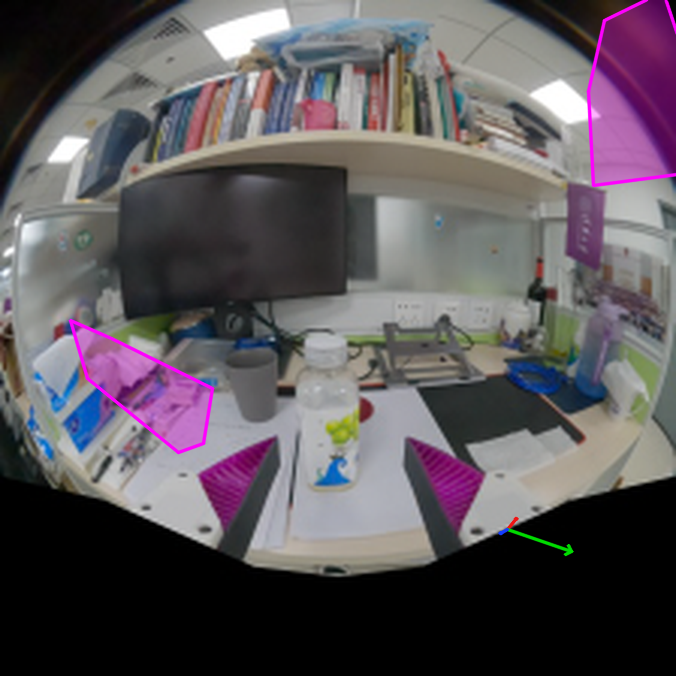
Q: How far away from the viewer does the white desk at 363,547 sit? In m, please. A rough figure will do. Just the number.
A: 0.20
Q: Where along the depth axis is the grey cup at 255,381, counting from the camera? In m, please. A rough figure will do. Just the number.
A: 0.36
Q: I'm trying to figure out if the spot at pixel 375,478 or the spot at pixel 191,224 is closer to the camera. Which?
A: spot at pixel 375,478
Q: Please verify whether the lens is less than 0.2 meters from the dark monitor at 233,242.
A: No
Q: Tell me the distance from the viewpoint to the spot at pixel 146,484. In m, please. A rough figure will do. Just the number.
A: 0.23
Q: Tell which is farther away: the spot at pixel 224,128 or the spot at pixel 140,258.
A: spot at pixel 140,258
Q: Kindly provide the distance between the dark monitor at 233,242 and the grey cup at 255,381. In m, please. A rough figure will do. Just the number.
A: 0.33
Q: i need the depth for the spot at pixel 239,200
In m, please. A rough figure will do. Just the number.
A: 0.49
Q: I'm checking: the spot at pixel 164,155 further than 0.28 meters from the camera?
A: Yes
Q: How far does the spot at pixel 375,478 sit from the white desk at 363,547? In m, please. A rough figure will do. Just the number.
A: 0.10
